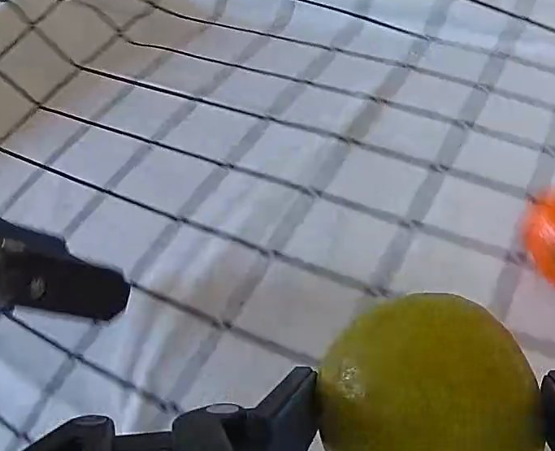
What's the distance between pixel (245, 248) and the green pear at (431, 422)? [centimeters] Estimated: 16.4cm.
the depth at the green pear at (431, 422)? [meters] Estimated at 0.106m.
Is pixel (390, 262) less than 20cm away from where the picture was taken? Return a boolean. False
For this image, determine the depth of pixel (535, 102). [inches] 12.5in, roughly.
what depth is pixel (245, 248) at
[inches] It's 10.3in away.
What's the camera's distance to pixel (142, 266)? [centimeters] Looks like 26.1cm.
